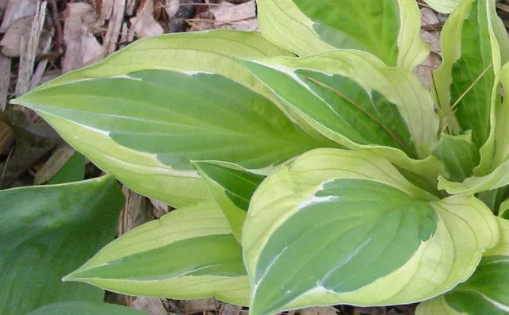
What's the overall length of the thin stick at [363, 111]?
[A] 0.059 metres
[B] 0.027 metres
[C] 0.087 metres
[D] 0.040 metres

[A]

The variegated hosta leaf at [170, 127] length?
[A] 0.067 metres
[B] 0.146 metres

[B]

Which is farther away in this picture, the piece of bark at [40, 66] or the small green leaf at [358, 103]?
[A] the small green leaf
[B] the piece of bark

[B]

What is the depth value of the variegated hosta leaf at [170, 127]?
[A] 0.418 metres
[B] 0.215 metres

[A]

